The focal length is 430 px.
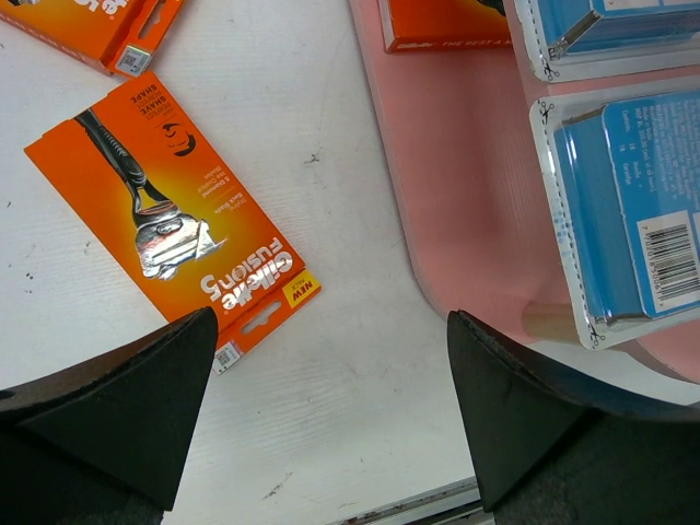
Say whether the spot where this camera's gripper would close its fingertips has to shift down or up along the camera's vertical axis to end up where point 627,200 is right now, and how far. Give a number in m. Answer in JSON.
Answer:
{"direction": "up", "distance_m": 0.041}

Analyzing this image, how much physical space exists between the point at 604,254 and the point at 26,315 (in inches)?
13.69

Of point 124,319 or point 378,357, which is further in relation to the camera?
point 378,357

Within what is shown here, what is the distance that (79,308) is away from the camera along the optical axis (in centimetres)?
30.1

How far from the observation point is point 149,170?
29.5cm

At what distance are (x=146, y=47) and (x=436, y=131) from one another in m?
0.224

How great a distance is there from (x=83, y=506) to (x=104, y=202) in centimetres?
25.7

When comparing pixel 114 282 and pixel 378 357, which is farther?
pixel 378 357

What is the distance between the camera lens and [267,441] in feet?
1.078

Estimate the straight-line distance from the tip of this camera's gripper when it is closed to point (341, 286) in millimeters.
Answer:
198

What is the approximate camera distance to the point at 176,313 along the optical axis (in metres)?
0.296

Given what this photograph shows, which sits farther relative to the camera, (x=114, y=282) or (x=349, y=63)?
(x=349, y=63)

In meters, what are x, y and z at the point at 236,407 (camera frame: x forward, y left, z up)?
(0.324, 0.084, -0.106)

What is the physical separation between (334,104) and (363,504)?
0.326 m

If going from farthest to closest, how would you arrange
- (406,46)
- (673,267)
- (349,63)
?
(349,63) → (406,46) → (673,267)

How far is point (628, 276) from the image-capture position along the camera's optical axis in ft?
0.517

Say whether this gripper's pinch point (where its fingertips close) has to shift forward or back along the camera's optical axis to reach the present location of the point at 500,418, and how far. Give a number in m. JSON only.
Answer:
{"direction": "back", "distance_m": 0.050}

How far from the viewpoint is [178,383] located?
4.55 inches

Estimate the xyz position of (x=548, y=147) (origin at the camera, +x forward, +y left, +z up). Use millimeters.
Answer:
(171, -81, 48)

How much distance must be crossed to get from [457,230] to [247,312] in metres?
0.175

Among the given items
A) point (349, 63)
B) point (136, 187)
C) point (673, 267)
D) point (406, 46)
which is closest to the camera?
point (673, 267)

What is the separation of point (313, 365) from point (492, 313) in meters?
0.150

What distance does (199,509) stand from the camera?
0.315m

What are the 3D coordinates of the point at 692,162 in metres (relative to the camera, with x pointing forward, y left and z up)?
(0.159, -0.129, 0.039)

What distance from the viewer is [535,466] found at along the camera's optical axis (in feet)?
0.264

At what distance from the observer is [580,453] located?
0.065 meters

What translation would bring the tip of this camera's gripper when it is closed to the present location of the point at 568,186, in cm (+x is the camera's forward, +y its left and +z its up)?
(2.0, -9.3, 4.9)
